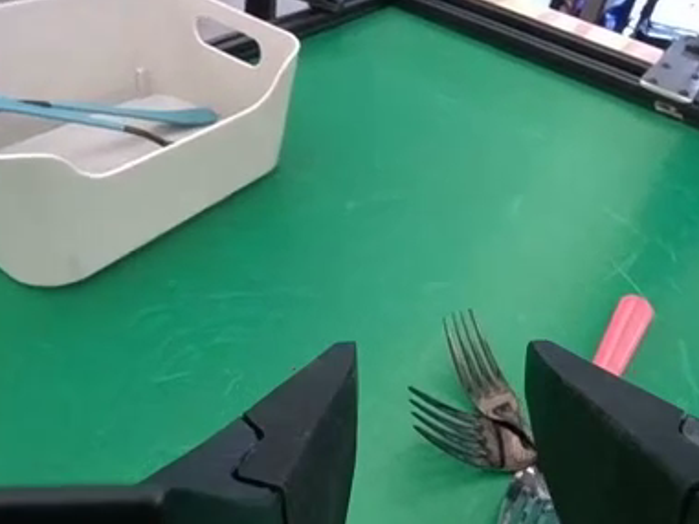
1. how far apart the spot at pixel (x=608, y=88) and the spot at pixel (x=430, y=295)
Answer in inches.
14.0in
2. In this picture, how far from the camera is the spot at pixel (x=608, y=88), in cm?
55.3cm
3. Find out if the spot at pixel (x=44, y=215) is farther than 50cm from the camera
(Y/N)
N
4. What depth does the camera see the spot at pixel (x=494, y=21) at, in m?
0.633m
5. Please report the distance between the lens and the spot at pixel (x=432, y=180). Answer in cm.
40.9cm
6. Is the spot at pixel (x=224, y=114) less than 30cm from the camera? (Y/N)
N
